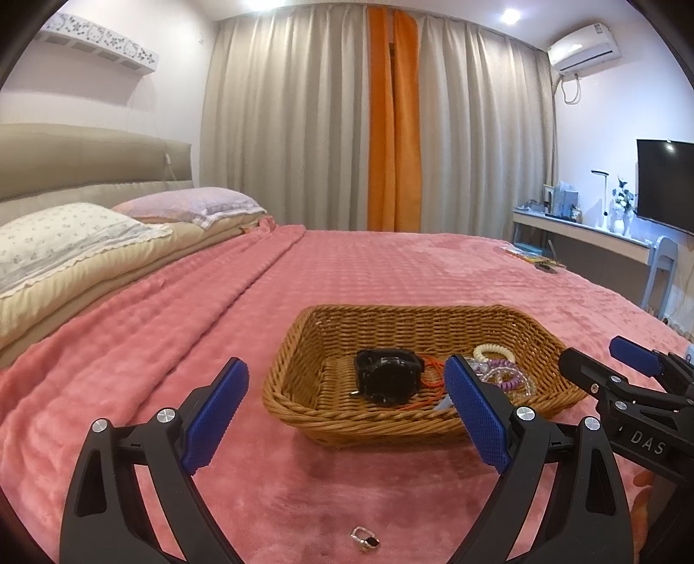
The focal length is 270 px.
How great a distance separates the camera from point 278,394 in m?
0.167

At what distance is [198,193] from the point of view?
0.849m

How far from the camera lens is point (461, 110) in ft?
5.445

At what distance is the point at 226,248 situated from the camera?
78.3 cm

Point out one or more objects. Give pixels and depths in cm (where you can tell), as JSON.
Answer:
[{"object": "small ring", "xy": [365, 538]}, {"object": "basket", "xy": [389, 421], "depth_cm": 14.9}]

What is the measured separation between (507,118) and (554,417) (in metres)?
2.453

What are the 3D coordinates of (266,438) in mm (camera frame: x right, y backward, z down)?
(-67, -192, 127)

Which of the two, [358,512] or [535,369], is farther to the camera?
[535,369]

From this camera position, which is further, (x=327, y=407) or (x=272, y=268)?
(x=272, y=268)

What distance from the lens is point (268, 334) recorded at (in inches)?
14.15

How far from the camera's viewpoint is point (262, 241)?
3.261ft

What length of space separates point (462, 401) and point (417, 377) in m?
0.130

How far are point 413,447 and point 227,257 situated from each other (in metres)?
0.698

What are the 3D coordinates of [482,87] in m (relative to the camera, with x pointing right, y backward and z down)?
(1.160, -1.570, -1.699)

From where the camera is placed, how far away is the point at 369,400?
224 millimetres

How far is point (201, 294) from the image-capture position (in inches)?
18.03

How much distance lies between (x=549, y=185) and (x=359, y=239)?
203.9cm

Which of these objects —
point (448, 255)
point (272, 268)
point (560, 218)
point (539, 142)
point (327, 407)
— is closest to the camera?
point (327, 407)
